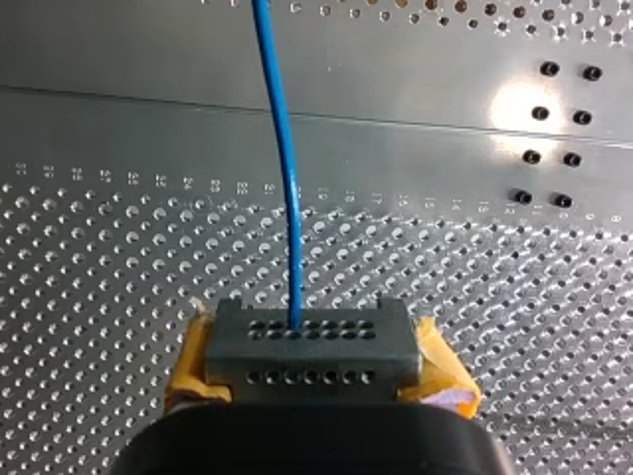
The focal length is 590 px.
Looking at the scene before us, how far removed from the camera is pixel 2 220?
1.443ft

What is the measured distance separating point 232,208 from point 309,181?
0.201 ft

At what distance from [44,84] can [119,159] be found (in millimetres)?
70

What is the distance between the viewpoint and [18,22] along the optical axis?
1.322ft

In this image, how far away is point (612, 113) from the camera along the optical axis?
432 millimetres

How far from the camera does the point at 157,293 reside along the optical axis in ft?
1.509

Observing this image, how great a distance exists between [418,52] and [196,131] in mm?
164

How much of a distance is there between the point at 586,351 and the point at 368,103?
26.6 centimetres

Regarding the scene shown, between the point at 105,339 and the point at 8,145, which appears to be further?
the point at 105,339

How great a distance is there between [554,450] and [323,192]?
0.299m

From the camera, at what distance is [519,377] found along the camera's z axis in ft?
1.606

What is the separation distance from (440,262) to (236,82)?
202 millimetres

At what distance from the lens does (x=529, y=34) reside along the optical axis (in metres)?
0.415

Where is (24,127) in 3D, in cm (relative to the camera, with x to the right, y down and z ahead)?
(-20.7, -7.8, 42.2)

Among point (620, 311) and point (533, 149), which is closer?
point (533, 149)

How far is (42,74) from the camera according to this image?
412 millimetres

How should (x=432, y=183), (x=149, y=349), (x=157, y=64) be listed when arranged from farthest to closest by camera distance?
(x=149, y=349) > (x=432, y=183) > (x=157, y=64)

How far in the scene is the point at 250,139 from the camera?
0.430m

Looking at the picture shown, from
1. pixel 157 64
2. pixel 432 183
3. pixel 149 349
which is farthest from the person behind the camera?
pixel 149 349

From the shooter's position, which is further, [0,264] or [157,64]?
[0,264]

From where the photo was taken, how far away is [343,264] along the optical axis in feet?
1.501

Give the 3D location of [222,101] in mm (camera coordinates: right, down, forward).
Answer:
(-66, -95, 421)

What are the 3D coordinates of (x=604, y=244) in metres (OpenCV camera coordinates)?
(0.218, 0.005, 0.460)
